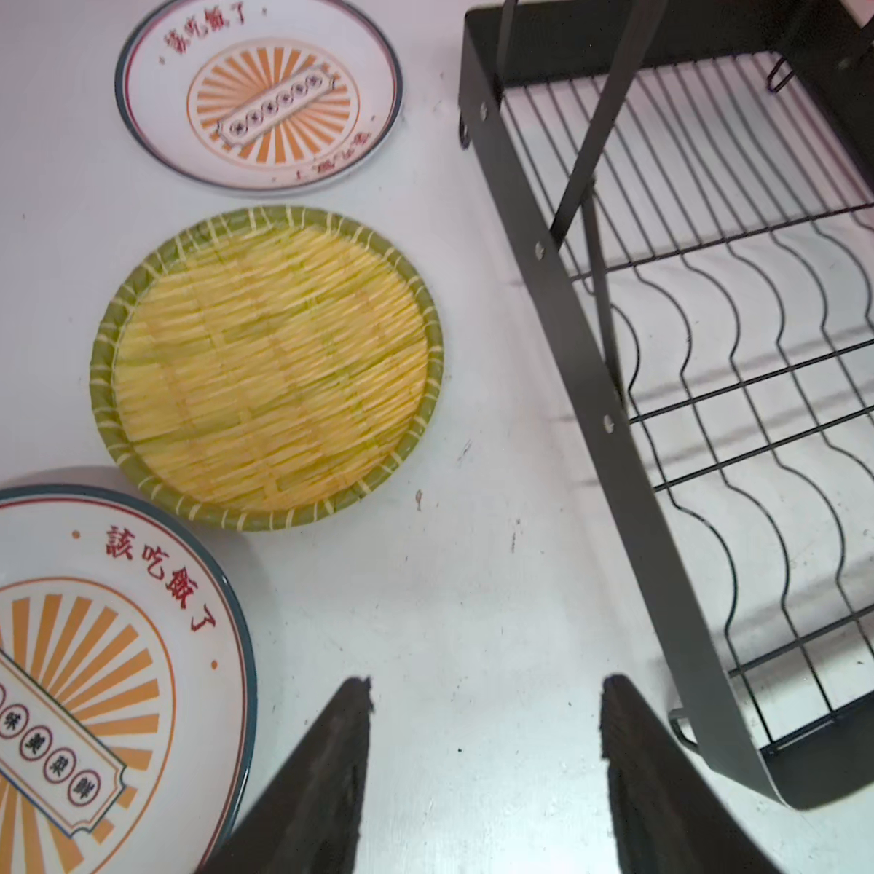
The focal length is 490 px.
(1) Pushing the yellow woven-look plate seen at x=265, y=371 from its right side in the image, would it travel toward the middle or the edge of the photo?
Solution: The edge
(2) Would the horizontal pixel coordinate of the centre be larger than that of the yellow woven-look plate seen at x=265, y=371?
Solution: Yes
